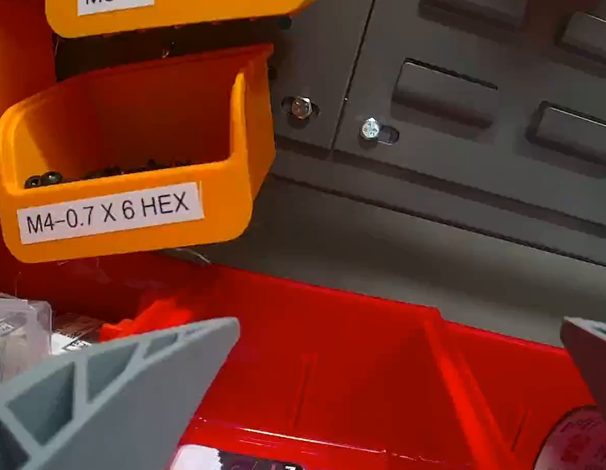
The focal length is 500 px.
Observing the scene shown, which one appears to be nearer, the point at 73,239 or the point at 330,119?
the point at 73,239

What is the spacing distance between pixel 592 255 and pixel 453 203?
8.4 cm

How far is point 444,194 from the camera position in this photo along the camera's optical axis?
0.802 feet

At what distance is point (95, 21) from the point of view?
0.161m

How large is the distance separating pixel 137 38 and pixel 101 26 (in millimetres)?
79

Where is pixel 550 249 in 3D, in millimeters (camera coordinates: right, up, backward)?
(131, -10, -250)

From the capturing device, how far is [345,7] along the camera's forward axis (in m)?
0.228

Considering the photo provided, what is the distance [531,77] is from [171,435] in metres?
0.223

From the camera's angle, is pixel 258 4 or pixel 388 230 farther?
pixel 388 230

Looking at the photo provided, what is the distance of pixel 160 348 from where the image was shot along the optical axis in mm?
89

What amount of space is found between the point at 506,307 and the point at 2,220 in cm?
30.5

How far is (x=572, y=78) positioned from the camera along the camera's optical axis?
22.6cm

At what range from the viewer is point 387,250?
33.1cm

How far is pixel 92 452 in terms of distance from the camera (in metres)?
0.071

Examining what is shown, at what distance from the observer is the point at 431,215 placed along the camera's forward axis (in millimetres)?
248

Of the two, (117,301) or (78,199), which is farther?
(117,301)

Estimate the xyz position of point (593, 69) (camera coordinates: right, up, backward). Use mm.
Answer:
(146, 84, -224)

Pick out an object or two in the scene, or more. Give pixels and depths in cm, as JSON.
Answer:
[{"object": "red divided tray", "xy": [360, 392], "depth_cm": 23.0}]
